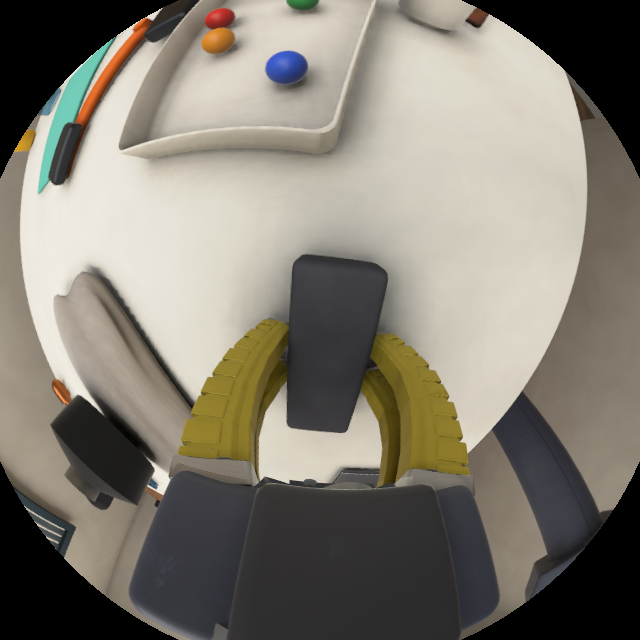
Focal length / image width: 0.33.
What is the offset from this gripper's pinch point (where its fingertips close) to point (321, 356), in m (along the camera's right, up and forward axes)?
(-0.004, 0.004, -0.024)

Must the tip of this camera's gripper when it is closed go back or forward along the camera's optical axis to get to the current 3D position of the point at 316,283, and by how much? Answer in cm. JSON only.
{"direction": "back", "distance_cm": 4.2}

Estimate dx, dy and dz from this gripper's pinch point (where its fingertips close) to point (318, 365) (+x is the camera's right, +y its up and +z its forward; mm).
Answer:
(-6, -2, -22)

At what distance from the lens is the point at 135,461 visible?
0.486 ft

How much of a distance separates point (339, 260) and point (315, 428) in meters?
0.123

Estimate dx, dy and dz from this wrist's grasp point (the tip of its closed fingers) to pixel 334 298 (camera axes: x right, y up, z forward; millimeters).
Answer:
(2, 36, -39)

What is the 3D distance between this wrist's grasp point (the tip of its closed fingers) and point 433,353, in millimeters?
85

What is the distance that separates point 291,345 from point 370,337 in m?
0.045

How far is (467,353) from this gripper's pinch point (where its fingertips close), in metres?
0.122

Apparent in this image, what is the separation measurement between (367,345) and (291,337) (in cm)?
4.3

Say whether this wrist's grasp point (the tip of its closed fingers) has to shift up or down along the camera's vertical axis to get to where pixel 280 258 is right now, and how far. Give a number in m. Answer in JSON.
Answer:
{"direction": "up", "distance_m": 0.063}

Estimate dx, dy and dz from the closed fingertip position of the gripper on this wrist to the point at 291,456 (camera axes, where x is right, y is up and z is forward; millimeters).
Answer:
(-40, -141, 73)

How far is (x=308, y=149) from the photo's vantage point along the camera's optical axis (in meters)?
0.088

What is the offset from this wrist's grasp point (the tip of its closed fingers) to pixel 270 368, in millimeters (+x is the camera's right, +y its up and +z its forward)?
(-31, 0, -39)

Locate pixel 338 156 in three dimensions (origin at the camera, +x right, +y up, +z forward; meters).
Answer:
(0.011, 0.096, 0.098)

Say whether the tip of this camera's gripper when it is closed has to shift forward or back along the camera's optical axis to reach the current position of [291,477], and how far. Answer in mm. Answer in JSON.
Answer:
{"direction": "forward", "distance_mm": 103}

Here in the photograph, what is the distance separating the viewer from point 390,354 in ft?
0.375

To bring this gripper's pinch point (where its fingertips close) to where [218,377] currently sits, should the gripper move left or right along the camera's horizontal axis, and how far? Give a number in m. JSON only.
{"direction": "left", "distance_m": 0.048}

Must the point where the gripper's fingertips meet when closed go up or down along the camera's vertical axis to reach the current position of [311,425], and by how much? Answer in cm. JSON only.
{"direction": "down", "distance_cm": 5.5}

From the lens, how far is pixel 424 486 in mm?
25
